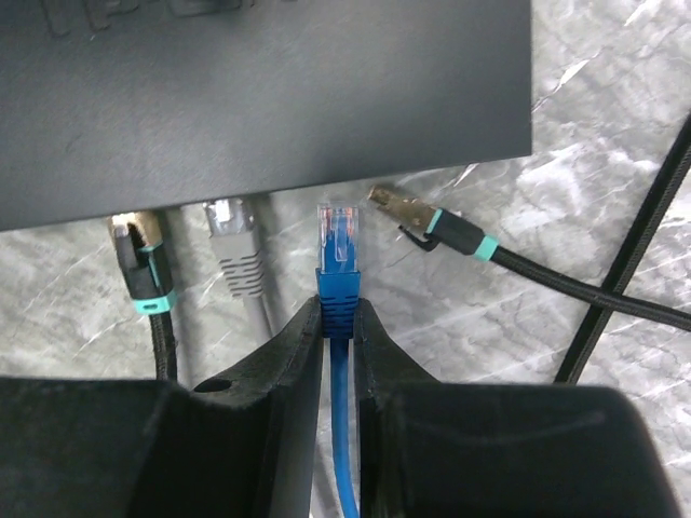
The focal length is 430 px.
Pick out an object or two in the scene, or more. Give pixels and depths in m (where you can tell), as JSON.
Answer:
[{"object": "blue plug", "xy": [339, 259], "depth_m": 0.132}, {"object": "black plug", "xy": [139, 264], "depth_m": 0.126}, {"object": "grey plug", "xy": [233, 250], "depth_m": 0.127}, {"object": "teal band", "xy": [434, 220]}]

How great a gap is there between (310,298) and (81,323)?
3.28 inches

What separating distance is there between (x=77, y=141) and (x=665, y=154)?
0.176 meters

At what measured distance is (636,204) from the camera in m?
0.143

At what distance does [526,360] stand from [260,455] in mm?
132

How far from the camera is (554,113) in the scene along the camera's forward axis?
13.3cm

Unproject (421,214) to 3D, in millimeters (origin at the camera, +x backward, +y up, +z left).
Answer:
(-129, 13, -20)

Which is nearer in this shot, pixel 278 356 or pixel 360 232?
pixel 278 356

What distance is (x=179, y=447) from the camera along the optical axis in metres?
0.039

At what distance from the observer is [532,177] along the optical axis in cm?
13.9

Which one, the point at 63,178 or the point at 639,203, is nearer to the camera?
the point at 63,178

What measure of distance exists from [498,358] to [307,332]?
0.087m

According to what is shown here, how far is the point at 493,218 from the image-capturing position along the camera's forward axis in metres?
0.143

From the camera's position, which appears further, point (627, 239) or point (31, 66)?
point (627, 239)

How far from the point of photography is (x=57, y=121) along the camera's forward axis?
0.105m

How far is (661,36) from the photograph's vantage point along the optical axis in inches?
4.99

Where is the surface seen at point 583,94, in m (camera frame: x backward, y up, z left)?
(-0.131, 0.051, -0.072)

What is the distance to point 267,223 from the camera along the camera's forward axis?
141 millimetres
